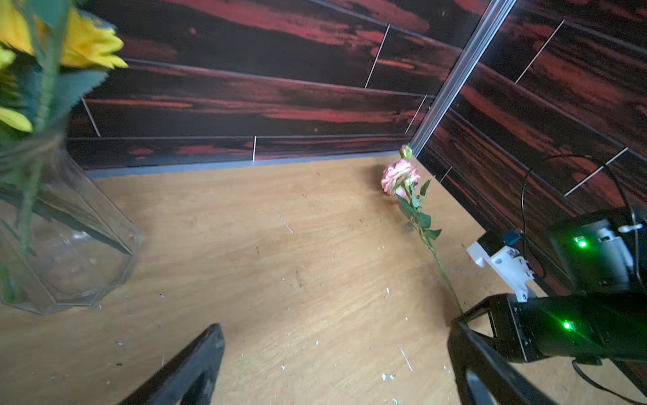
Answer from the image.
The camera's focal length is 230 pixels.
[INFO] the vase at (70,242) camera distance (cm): 19.5
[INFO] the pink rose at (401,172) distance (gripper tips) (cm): 41.5
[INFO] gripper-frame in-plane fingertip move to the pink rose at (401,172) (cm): right: 14.4, down: 6.7
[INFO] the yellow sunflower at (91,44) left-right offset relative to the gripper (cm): left: 15.7
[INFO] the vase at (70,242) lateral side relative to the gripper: left
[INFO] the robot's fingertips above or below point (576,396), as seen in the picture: above
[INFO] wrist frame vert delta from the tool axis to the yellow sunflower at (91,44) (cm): up: 10.9
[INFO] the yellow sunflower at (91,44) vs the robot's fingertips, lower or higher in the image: higher
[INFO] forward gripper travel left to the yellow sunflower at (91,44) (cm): 11.4
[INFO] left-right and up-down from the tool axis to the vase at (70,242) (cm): left: 22.5, down: 2.7
